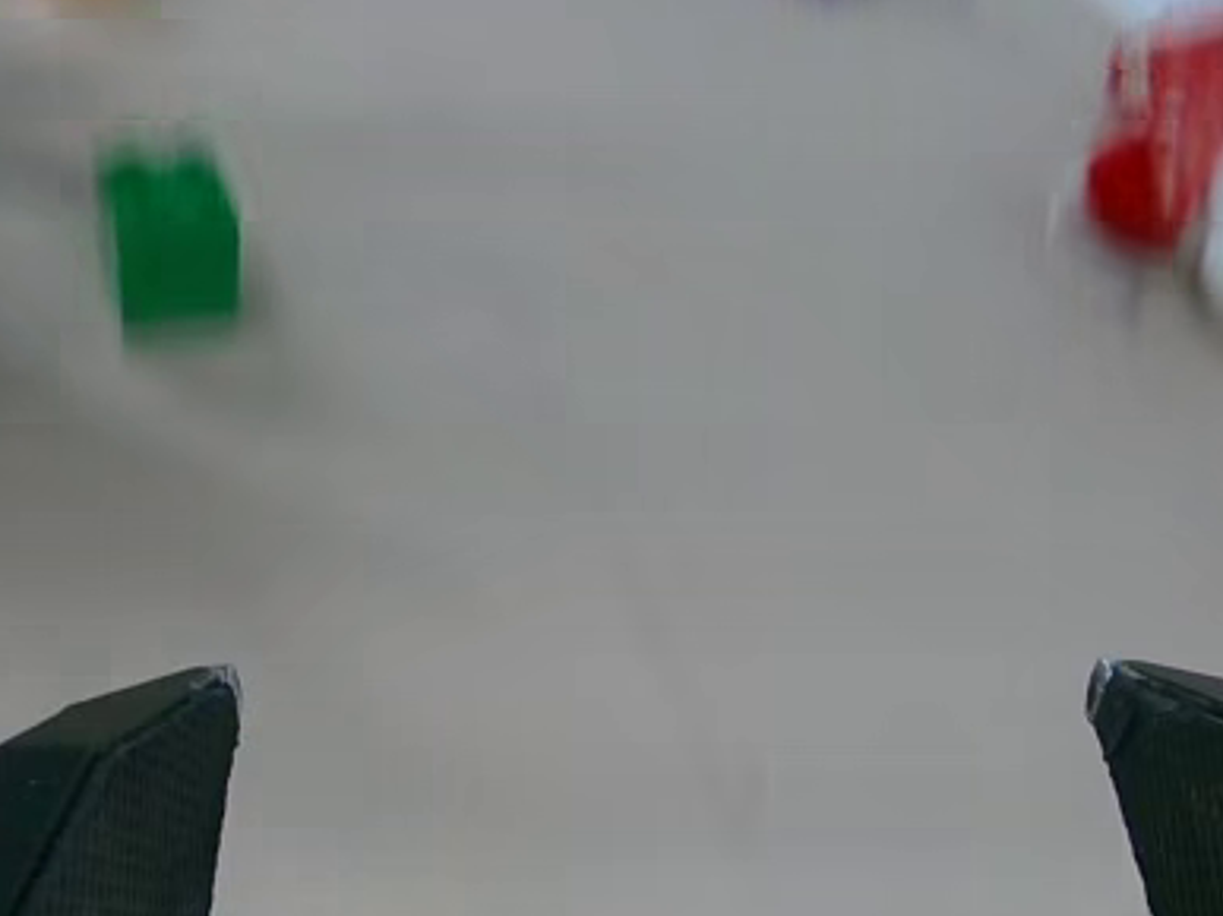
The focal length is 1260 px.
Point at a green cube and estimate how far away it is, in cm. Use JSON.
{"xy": [169, 210], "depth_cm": 30.7}
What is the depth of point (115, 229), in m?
0.302
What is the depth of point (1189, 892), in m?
0.088
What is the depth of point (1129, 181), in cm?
47.0
